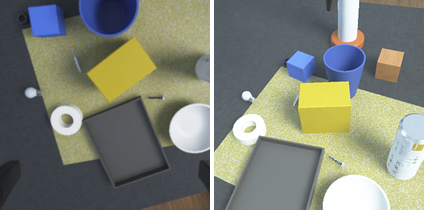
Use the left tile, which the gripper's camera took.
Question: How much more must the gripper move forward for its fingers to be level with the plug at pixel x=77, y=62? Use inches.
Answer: about 11.5 inches

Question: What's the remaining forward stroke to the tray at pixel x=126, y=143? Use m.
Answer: about 0.292 meters

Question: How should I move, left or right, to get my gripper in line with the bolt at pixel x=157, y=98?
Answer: right

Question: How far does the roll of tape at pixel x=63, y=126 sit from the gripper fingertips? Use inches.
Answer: about 12.5 inches

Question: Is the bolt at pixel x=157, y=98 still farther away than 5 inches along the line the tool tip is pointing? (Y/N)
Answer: Y

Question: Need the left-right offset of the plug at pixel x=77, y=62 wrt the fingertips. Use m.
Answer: 0.066 meters to the left

